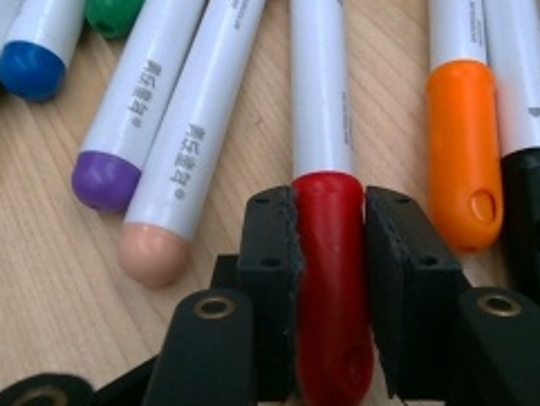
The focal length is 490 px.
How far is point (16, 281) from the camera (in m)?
0.11
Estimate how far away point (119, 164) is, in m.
0.11
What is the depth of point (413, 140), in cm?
12.9
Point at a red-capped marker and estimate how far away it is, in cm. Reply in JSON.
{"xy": [332, 335], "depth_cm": 8.0}
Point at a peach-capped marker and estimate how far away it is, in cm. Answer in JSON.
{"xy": [162, 218], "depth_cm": 10.1}
